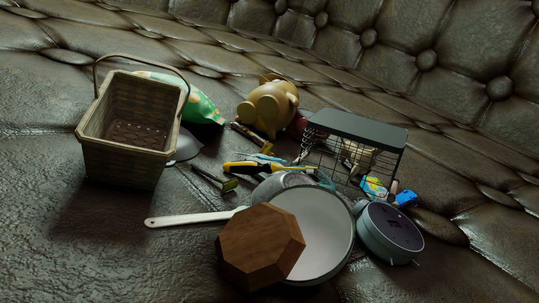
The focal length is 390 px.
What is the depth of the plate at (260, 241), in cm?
53.6
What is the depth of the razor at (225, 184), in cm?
75.3
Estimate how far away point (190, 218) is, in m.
0.631
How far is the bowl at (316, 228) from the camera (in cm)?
57.4
